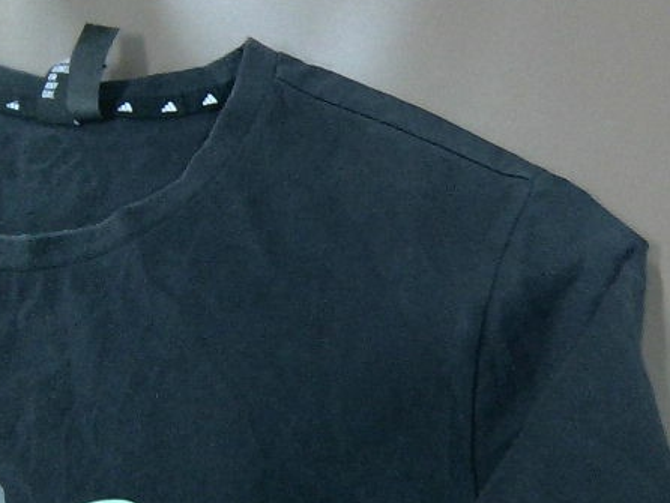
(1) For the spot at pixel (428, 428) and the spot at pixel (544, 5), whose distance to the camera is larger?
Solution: the spot at pixel (544, 5)
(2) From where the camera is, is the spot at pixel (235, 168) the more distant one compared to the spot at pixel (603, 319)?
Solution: yes
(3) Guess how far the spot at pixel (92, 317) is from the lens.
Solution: 29.6 centimeters
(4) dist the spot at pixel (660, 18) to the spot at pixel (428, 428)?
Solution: 22.1 centimeters
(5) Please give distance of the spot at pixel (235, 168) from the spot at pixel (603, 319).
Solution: 17.0 centimeters
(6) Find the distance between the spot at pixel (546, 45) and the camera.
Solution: 32.4 centimeters
